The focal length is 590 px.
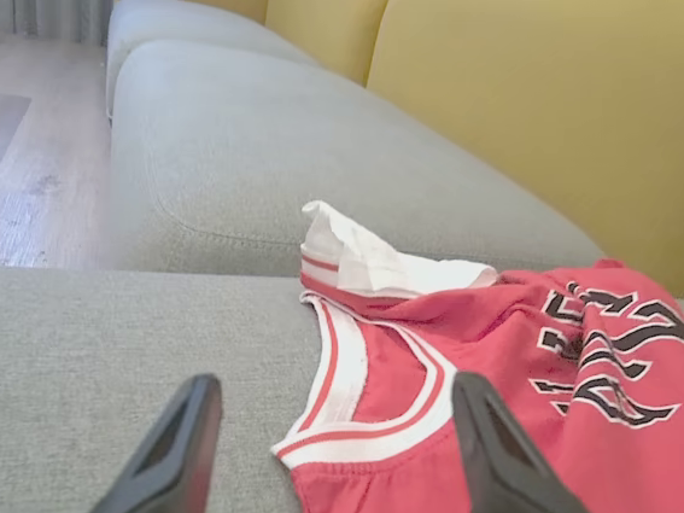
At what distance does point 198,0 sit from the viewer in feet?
8.183

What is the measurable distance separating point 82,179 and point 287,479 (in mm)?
1432

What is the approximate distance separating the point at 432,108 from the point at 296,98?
15.02 inches

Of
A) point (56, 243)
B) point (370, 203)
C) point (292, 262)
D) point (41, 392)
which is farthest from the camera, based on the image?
point (56, 243)

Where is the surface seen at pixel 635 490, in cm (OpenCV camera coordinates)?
(11.3, 8.9, 21.6)

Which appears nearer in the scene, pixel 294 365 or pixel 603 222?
pixel 294 365

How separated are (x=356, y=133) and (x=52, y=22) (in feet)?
9.482

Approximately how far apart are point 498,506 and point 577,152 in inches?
33.94

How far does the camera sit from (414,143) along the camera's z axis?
0.910 meters

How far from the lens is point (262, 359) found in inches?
10.57

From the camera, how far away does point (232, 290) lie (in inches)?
13.72

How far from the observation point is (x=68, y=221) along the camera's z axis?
4.053 feet

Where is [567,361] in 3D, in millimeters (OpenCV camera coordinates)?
(116, 54, 301)

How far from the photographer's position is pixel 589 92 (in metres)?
0.857

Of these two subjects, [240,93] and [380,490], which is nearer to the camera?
[380,490]

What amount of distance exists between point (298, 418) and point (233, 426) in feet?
0.090

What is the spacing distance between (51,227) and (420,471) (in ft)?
3.851

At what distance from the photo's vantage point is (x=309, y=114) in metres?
0.900

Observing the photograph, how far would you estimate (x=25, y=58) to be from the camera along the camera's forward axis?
257.5 cm

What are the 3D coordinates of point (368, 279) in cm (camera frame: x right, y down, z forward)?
(1.4, 1.3, 32.3)

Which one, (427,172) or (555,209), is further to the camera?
(555,209)

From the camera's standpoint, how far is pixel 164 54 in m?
1.212

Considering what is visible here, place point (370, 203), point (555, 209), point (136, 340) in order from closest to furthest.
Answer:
1. point (136, 340)
2. point (370, 203)
3. point (555, 209)
